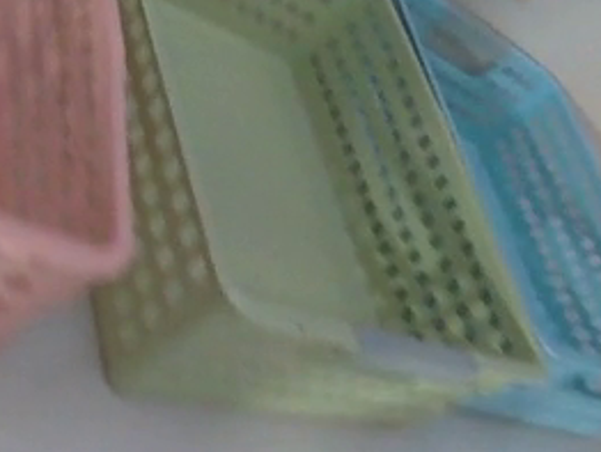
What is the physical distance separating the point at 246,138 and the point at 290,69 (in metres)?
0.097

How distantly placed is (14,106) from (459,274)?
0.790 ft

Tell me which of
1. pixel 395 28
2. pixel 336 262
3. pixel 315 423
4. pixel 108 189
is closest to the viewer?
pixel 108 189

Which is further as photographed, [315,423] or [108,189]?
[315,423]

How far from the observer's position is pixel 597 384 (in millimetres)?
504

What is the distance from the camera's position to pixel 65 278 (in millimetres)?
265

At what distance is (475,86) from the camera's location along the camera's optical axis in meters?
0.718

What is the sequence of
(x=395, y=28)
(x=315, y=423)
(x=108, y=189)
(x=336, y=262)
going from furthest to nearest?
1. (x=395, y=28)
2. (x=336, y=262)
3. (x=315, y=423)
4. (x=108, y=189)

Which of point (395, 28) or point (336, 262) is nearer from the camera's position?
point (336, 262)

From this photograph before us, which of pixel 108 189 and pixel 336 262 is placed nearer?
pixel 108 189

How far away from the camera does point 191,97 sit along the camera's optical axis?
19.82 inches

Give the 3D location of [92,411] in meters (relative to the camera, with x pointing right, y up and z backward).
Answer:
(-0.079, -0.071, -0.334)

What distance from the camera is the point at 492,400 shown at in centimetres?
51.8

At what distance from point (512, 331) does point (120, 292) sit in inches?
8.02

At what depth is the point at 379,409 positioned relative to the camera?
17.21 inches

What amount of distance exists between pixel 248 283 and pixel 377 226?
0.111 metres

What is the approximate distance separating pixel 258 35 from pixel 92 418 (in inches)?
12.61

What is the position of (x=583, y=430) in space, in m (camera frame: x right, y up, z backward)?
(0.191, -0.138, -0.600)

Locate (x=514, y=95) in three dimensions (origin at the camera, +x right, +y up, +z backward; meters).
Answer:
(0.169, 0.101, -0.733)

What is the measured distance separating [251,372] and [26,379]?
9.0cm

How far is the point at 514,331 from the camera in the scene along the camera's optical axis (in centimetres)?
44.8

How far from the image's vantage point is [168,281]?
1.064 feet

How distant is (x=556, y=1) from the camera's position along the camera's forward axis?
0.689 meters
